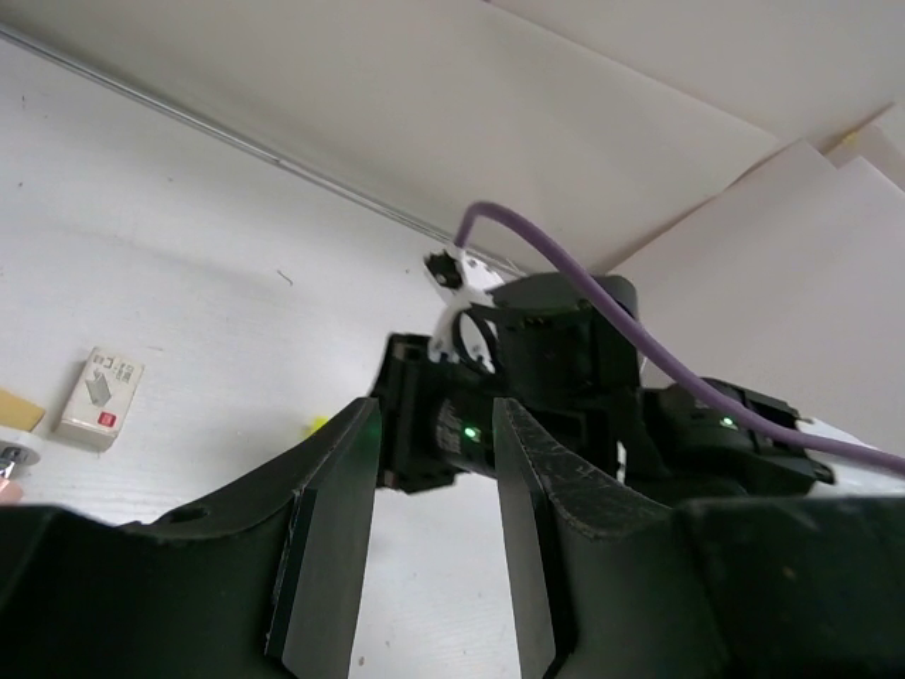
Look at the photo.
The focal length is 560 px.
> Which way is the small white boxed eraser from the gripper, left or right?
Left
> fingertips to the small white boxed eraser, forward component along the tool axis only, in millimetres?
96 mm
